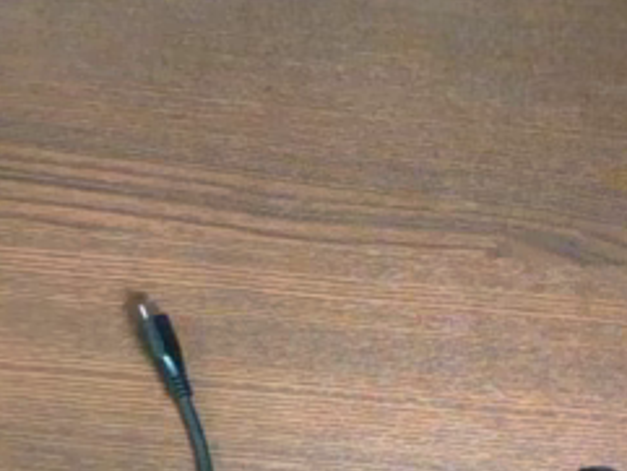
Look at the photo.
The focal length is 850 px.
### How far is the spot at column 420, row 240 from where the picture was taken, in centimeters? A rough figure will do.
approx. 43 centimeters

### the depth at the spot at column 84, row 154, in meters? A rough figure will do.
approx. 0.40 meters

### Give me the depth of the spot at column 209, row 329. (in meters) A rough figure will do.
approx. 0.39 meters

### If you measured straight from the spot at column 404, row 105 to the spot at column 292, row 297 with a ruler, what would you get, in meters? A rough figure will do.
approx. 0.12 meters

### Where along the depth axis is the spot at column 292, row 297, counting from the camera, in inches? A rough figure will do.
approx. 16 inches

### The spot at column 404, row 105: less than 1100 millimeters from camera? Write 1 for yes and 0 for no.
1

